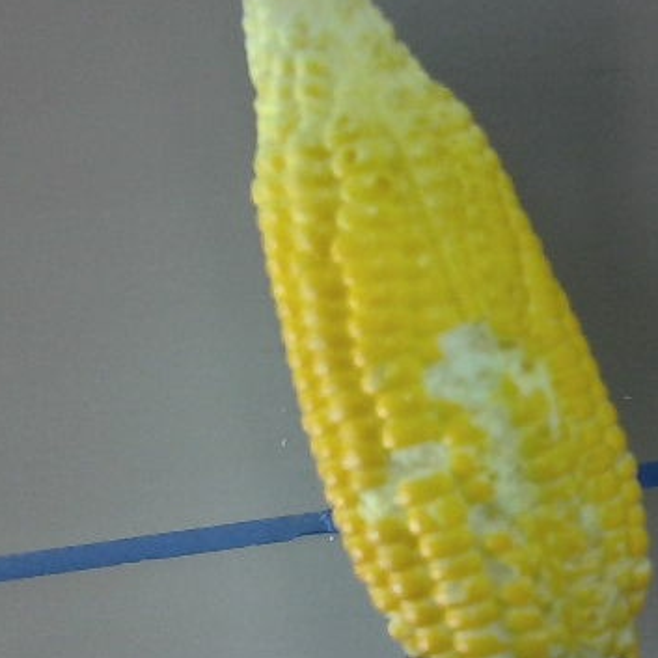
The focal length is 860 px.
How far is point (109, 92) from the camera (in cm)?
30.1
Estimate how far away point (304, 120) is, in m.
0.136
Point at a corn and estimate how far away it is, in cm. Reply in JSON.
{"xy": [478, 468], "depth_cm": 12.5}
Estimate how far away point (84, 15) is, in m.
0.298
